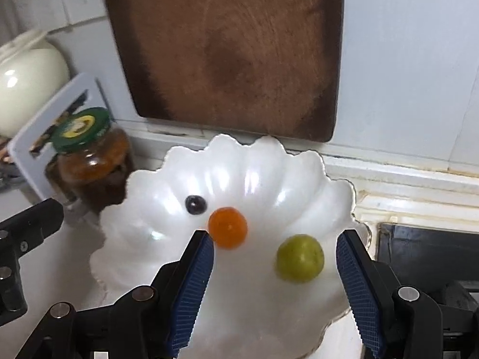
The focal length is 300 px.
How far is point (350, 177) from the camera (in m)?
0.373
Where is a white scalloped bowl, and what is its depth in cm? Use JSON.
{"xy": [255, 319], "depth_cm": 26.1}
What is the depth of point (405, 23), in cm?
23.9
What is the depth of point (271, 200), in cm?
36.8
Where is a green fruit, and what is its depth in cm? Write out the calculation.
Pixel: (300, 254)
Edge pixels: (276, 259), (324, 259)
Apparent span = 324 − 276 = 48 px
Physical span ≈ 4.7 cm
Distance = focal length × physical span / apparent span = 300 × 4.7 / 48 = 29.4 cm
